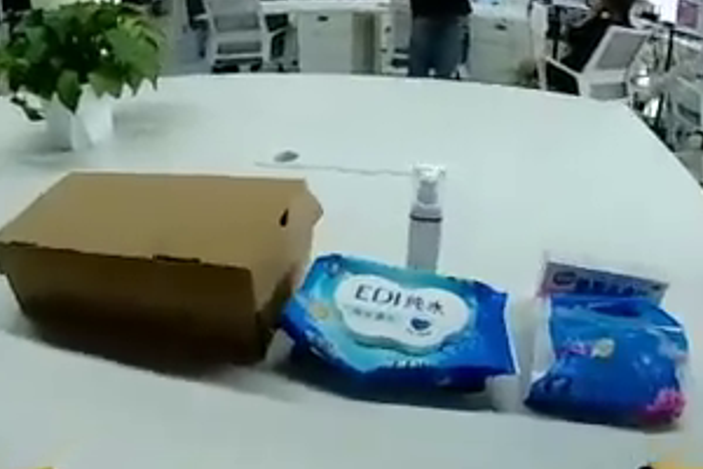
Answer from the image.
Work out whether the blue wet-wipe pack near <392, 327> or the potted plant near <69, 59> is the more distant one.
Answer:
potted plant
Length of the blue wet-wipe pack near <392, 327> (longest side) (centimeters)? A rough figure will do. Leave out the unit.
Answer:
18
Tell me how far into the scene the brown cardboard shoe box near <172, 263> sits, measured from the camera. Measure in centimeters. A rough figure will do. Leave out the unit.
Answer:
36
